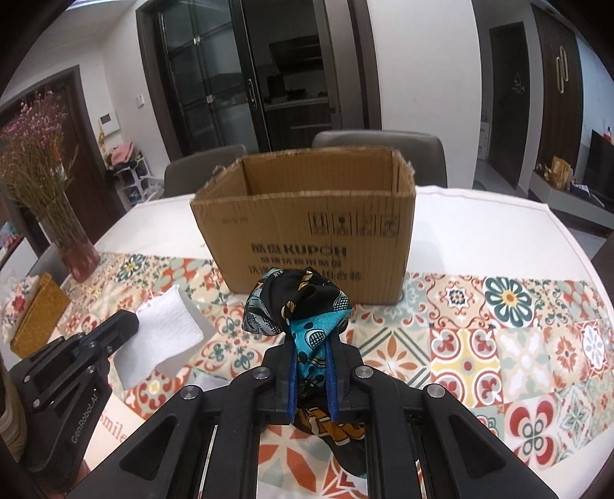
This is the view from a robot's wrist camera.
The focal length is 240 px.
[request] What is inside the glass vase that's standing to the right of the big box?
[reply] The vase is actually to the left of the box, and it holds a bunch of small pinkish-purple flowers.
[request] Find the distance between the spot at [493, 189] and the camera. Tell me briefly.
[reply] The spot at [493, 189] sits 193.0 centimetres from the camera.
[request] How far is the spot at [160, 325] from where the picture was taken? Answer in a sentence.
[reply] The image puts the spot at [160, 325] at a depth of 14.7 centimetres.
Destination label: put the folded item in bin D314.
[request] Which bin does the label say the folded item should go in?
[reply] The folded item should go in bin D314.
[request] Let me know the depth of the patterned silk scarf seen at [297, 307]. Answer in a sentence.
[reply] The z-distance from the camera to the patterned silk scarf seen at [297, 307] is 10.7 centimetres.
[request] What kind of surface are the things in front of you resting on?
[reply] A table with a patterned tile-print cover
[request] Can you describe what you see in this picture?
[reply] Your black gripper arms are holding a dark patterned cloth with blue areas over a table with a colourful tile-print cover, where an open cardboard box stands, with a white cloth at the left and chairs and doorways behind.
